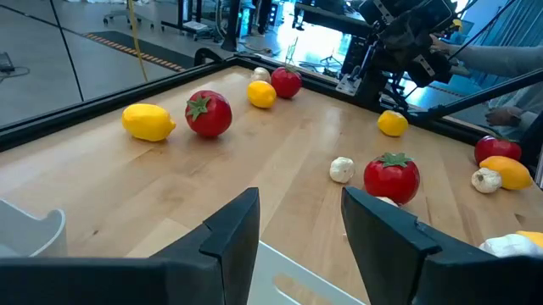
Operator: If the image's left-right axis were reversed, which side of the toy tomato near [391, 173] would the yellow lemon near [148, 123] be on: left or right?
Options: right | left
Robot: right
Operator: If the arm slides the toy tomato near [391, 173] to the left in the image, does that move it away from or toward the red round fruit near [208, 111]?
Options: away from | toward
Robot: toward
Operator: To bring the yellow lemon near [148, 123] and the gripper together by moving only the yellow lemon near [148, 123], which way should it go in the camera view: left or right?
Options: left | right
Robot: right
